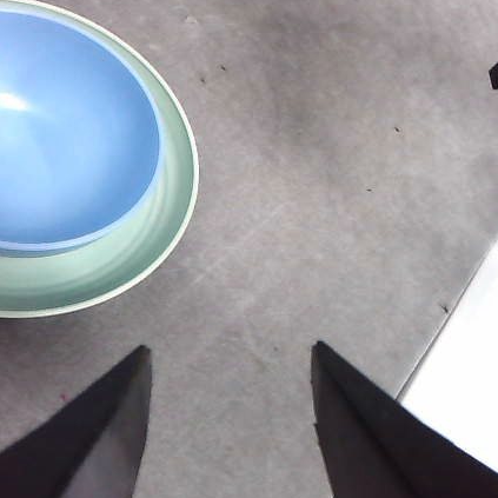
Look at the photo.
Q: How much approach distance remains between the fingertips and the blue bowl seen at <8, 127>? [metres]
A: 0.200
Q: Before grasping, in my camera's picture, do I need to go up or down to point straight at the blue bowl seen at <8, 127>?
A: up
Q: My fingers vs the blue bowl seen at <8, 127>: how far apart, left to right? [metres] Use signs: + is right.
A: -0.128
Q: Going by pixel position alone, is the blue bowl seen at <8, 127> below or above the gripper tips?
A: above
